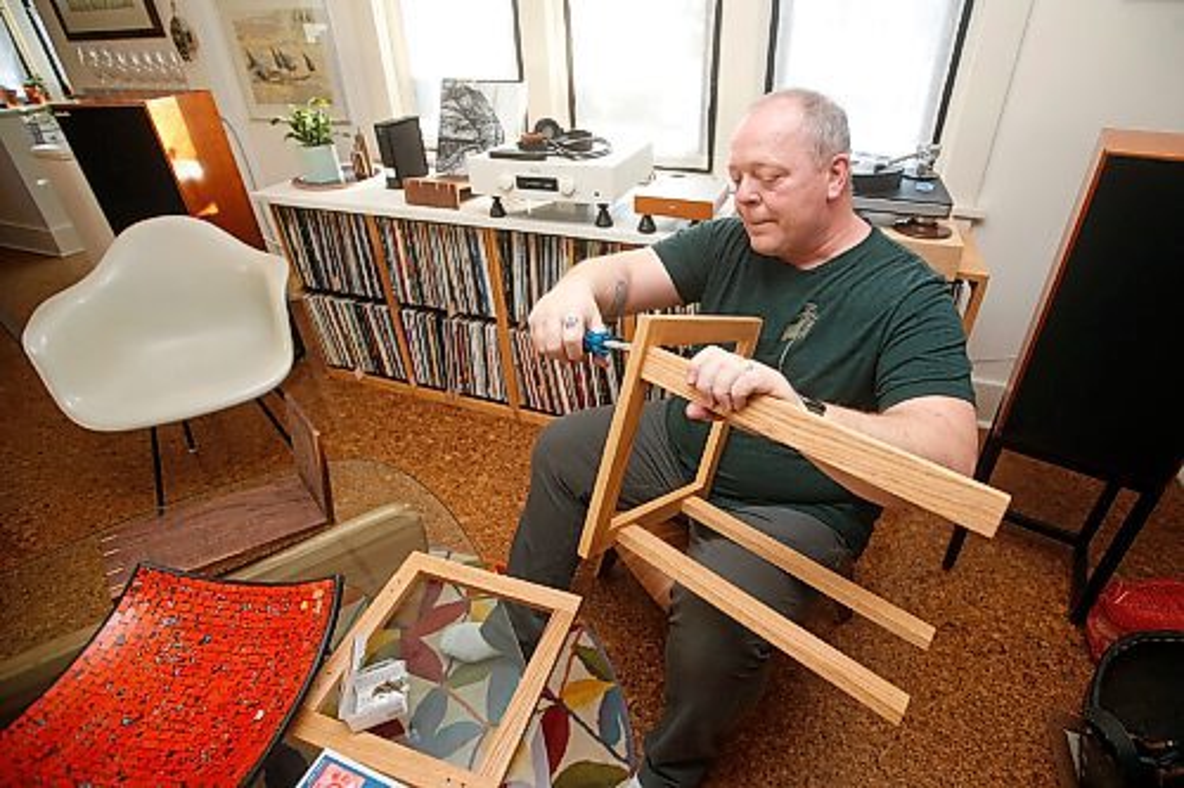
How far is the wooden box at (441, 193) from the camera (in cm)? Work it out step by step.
Edges: (403, 192), (471, 193)
True size ≈ 21.3 cm
Apparent size = √((471 − 403)² + (193 − 192)²) = 68 px
Focal length ≈ 600 px
Distance = focal length × true size / apparent size = 600 × 21.3 / 68 = 187.9 cm
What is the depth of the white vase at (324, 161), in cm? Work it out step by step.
Edges: (298, 164), (341, 164)
True size ≈ 15.2 cm
Apparent size = 341 − 298 = 43 px
Distance = focal length × true size / apparent size = 600 × 15.2 / 43 = 212.1 cm
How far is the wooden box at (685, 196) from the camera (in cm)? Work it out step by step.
Edges: (631, 194), (726, 199)
True size ≈ 25.5 cm
Apparent size = √((726 − 631)² + (199 − 194)²) = 95 px
Distance = focal length × true size / apparent size = 600 × 25.5 / 95 = 161.1 cm
